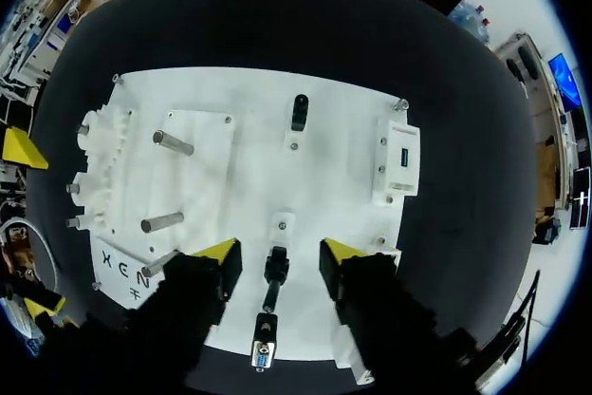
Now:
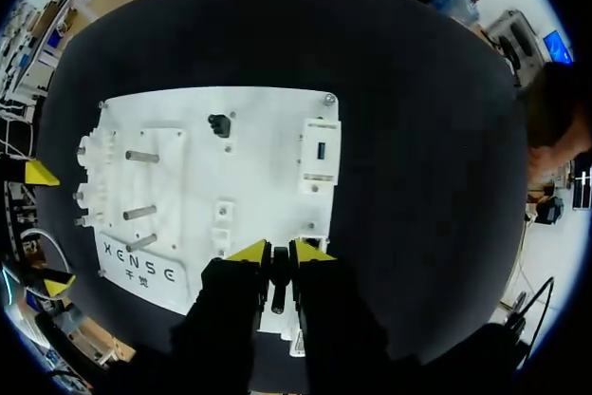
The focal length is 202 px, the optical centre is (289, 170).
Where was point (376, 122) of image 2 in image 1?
[435, 134]
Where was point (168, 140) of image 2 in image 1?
[209, 126]
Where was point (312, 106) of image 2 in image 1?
[383, 110]
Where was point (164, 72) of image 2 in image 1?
[204, 49]
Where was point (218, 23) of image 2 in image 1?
[272, 7]
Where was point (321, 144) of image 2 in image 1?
[404, 150]
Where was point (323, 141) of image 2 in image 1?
[405, 148]
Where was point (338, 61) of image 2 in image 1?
[401, 68]
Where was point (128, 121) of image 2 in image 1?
[151, 99]
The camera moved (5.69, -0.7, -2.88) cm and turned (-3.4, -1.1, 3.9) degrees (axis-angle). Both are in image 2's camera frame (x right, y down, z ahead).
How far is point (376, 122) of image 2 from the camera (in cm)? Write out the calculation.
Match in image 1: (435, 134)
Lens distortion: too large to triangulate
Depth by eye ≈ 17.7 cm
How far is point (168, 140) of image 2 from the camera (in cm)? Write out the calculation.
Match in image 1: (209, 126)
Lens distortion: too large to triangulate
Depth by eye ≈ 16.6 cm
